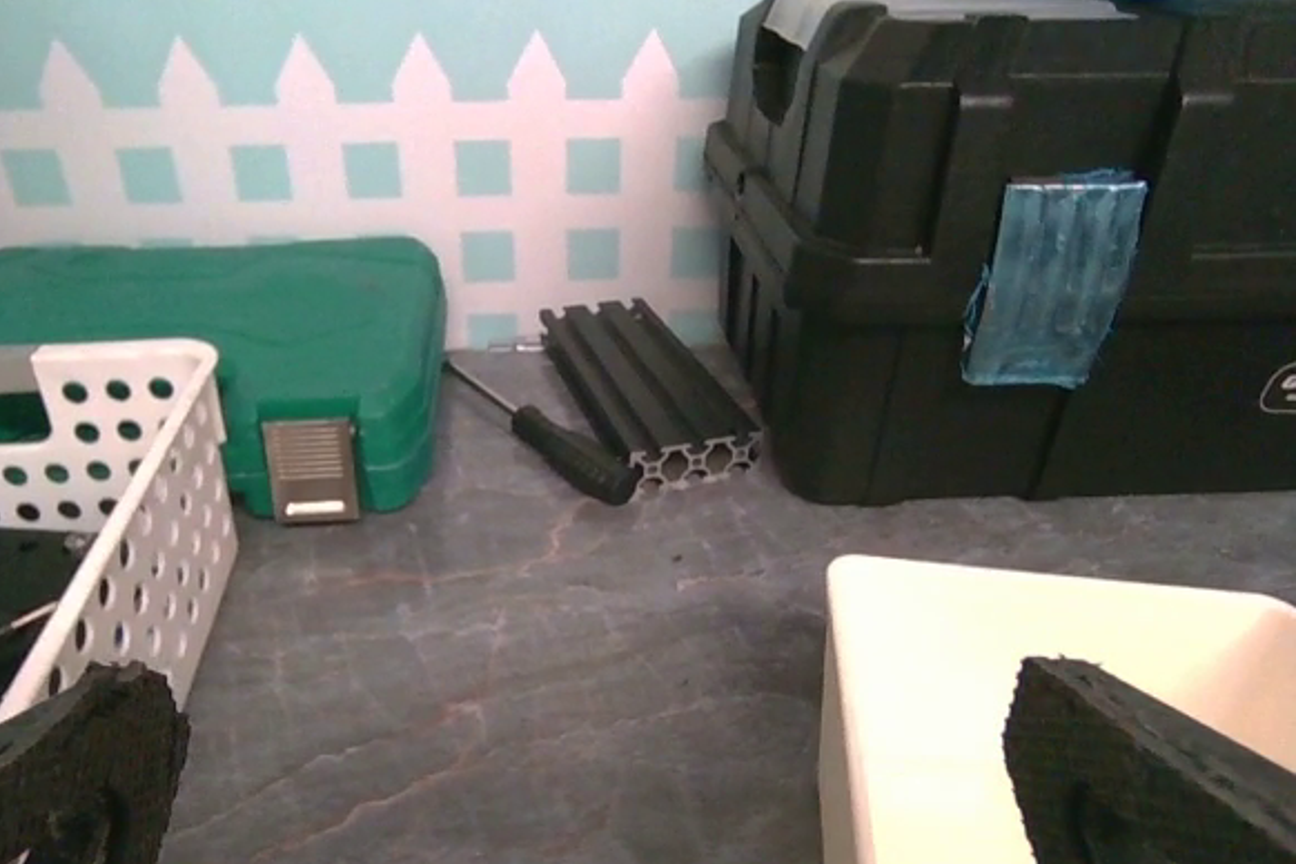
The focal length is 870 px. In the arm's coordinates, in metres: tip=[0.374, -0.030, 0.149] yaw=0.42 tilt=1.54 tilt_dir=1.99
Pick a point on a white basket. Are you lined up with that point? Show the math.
White basket: at (174, 540)
Where the gripper would land if lowered straight down: below the picture
Gap right in the picture ≈ -0.138 m
Gap up in the picture ≈ 0.155 m
Picture right, in the arm's axes = (cos(yaw), sin(yaw)) = (cos(0.42), sin(0.42)) = (0.913, 0.408)
Picture up, in the arm's axes = (-sin(yaw), cos(yaw)) = (-0.408, 0.913)
Move = gap right × picture right + gap up × picture up = -0.138 × (0.913, 0.408) + 0.155 × (-0.408, 0.913) = (-0.189, 0.085) m
Goal = tip + move = (0.374, -0.030) + (-0.189, 0.085) = (0.185, 0.055) m
Length of the move = √((-0.189)² + 0.085²) = 0.207 m
Lined up (within 0.02 m)? 0.207 ≥ 0.02, so no
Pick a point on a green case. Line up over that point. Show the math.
Green case: at (324, 328)
Where the gripper would land if lowered straight down: below the picture
Gap right in the picture ≈ -0.131 m
Gap up in the picture ≈ 0.300 m
Picture right, in the arm's axes = (cos(yaw), sin(yaw)) = (cos(0.42), sin(0.42)) = (0.913, 0.408)
Picture up, in the arm's axes = (-sin(yaw), cos(yaw)) = (-0.408, 0.913)
Move = gap right × picture right + gap up × picture up = -0.131 × (0.913, 0.408) + 0.300 × (-0.408, 0.913) = (-0.242, 0.220) m
Goal = tip + move = (0.374, -0.030) + (-0.242, 0.220) = (0.132, 0.190) m
Length of the move = √((-0.242)² + 0.220²) = 0.327 m
Lined up to begin with (within 0.02 m)? 0.327 ≥ 0.02, so no
